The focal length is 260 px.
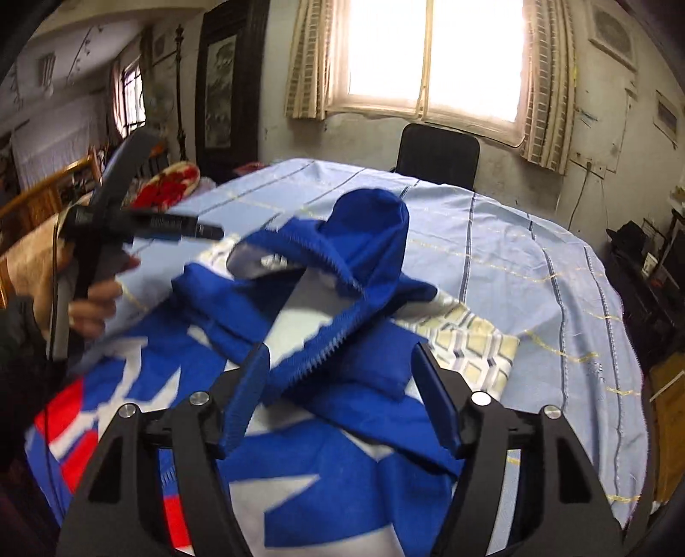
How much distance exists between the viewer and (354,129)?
4.467ft

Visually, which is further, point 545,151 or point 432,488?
point 545,151

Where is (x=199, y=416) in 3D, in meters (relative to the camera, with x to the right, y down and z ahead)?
(-0.042, 0.040, 0.063)

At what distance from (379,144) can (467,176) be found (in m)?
0.526

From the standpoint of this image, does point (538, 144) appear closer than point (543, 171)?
Yes

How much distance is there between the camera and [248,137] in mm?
1574

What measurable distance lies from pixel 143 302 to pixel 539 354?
480 mm

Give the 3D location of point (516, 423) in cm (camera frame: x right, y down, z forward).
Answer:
(5.8, 4.6, 6.3)

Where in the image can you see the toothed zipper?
(328,349)

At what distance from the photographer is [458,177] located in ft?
3.906

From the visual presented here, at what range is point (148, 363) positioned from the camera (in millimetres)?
193

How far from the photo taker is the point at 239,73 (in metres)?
1.236

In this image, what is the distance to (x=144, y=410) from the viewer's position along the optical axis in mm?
152

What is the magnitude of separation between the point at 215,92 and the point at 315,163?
145.1 centimetres

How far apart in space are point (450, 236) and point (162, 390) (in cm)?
46.5

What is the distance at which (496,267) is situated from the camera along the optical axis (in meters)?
0.364

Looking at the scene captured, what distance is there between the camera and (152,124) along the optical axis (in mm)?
1776

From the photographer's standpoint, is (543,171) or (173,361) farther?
(543,171)
